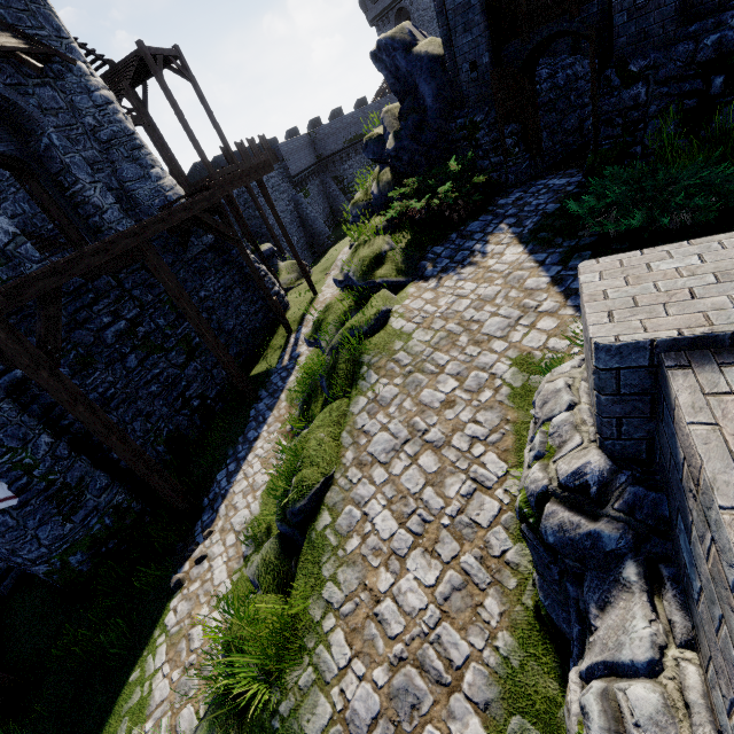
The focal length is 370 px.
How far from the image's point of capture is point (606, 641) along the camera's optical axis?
2.03m

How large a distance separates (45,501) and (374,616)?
763 cm

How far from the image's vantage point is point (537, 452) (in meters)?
2.76

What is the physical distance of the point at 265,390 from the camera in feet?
40.3

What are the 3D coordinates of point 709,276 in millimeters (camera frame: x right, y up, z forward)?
(1867, 491, 2002)

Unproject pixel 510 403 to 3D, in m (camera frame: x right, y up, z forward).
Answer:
(2.04, -0.51, 5.21)

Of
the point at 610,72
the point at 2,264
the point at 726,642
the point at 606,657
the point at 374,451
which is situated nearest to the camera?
the point at 726,642

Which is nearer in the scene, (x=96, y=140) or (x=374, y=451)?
(x=374, y=451)

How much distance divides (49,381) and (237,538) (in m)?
4.63

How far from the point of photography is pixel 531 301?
623 cm

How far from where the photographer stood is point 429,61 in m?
10.6

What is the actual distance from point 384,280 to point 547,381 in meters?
6.50

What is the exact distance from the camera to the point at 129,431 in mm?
9797

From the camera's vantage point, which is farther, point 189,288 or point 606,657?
point 189,288

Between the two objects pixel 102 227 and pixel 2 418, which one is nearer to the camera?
pixel 2 418

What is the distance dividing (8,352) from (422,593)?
305 inches

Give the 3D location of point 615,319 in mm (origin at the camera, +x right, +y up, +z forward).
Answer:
(1364, 261, 2016)

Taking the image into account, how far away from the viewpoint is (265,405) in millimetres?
11523

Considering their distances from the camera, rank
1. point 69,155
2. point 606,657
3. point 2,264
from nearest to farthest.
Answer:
1. point 606,657
2. point 2,264
3. point 69,155

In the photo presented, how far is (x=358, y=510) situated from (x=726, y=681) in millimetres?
4176

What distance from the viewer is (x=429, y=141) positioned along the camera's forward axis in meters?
10.9

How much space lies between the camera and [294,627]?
4.53 meters

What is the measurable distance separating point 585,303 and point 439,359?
4155 millimetres
